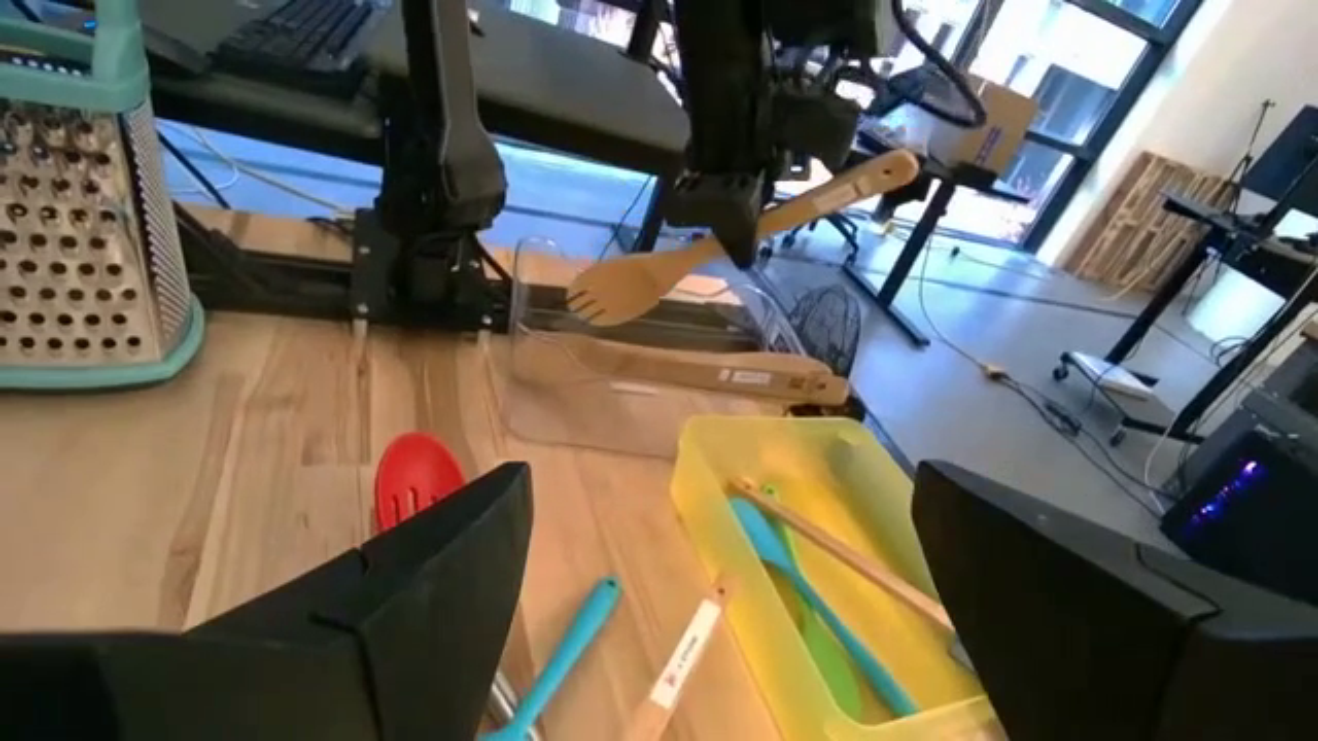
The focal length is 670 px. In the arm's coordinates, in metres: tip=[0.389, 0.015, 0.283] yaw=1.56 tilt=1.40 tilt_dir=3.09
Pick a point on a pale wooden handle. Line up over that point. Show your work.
Pale wooden handle: pixel (894, 585)
Spot straight below the gripper: below the image
Offset right in the image ≈ 0.216 m
Offset up in the image ≈ 0.240 m
Image right, in the arm's axes = (cos(yaw), sin(yaw)) = (cos(1.56), sin(1.56)) = (0.011, 1.000)
Image up, in the arm's axes = (-sin(yaw), cos(yaw)) = (-1.000, 0.011)
Move = offset right × image right + offset up × image up = 0.216 × (0.011, 1.000) + 0.240 × (-1.000, 0.011) = (-0.238, 0.219) m
New position = tip + move = (0.389, 0.015) + (-0.238, 0.219) = (0.151, 0.234) m
Length of the move = √((-0.238)² + 0.219²) = 0.323 m
Lined up already (within 0.02 m)? 0.323 ≥ 0.02, so no
